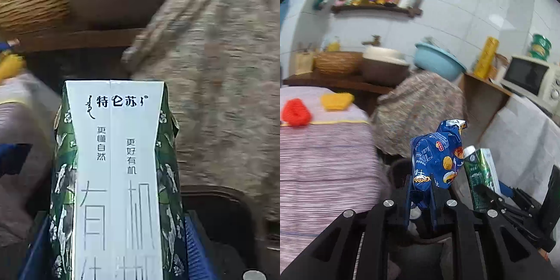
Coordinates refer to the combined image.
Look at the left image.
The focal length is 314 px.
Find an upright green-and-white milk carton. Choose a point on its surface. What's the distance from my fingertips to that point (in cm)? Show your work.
Where the fingertips would meet: at (119, 224), depth ≈ 12.9 cm
Upright green-and-white milk carton: at (118, 232), depth ≈ 10.4 cm
Forward = object depth − fingertip depth = 10.4 − 12.9 = -2.5 cm
Right of the fingertips ≈ 0.0 cm
Down from the fingertips ≈ -0.4 cm
Total distance = √(forward² + right² + down²) = √((-2.5)² + 0.0² + (-0.4)²) = 2.5 cm
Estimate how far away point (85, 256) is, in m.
0.099
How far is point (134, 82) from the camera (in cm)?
13.9
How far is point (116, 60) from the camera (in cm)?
70.8
